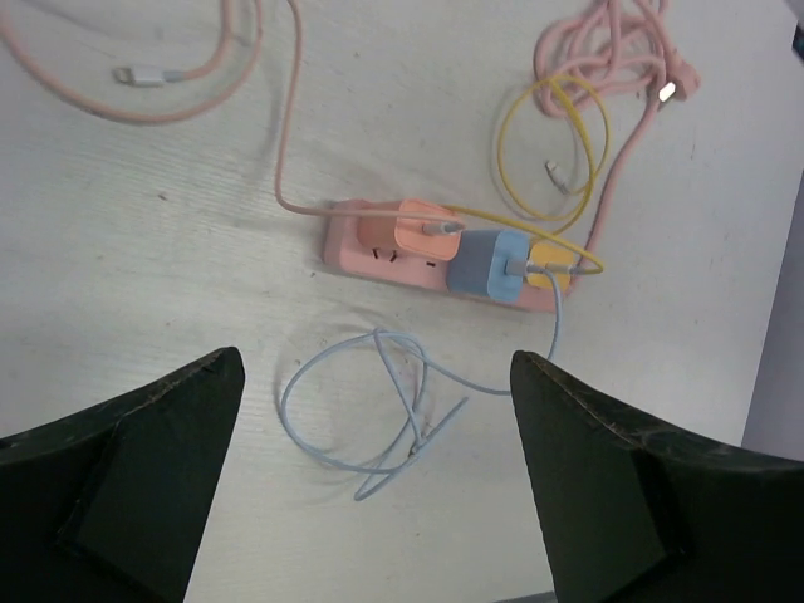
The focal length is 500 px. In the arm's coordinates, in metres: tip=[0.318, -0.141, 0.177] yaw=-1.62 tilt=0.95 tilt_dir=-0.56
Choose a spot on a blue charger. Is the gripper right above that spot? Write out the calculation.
Blue charger: pixel (475, 273)
Spot straight below the gripper: (226, 313)
Error right in the picture ≈ 0.132 m
Error up in the picture ≈ 0.023 m
Picture right, in the arm's axes = (cos(yaw), sin(yaw)) = (cos(-1.62), sin(-1.62)) = (-0.049, -0.999)
Picture up, in the arm's axes = (-sin(yaw), cos(yaw)) = (0.999, -0.049)
Move = error right · picture right + error up · picture up = 0.132 · (-0.049, -0.999) + 0.023 · (0.999, -0.049) = (0.017, -0.133) m
Goal = tip + move = (0.318, -0.141) + (0.017, -0.133) = (0.335, -0.274) m
Length of the move = √(0.017² + (-0.133)²) = 0.134 m
Lined up (within 0.02 m)? 0.134 ≥ 0.02, so no
